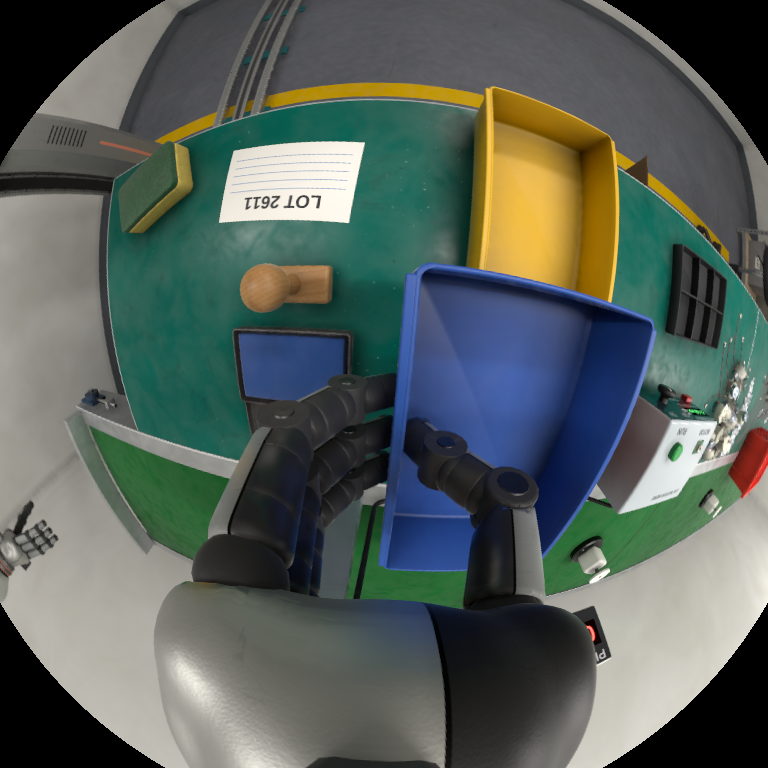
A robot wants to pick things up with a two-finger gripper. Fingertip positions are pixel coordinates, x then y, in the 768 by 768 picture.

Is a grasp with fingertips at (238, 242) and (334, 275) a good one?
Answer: No

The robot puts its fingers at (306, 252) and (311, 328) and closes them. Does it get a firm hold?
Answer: No

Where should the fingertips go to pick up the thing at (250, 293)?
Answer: [[273, 249], [281, 322]]

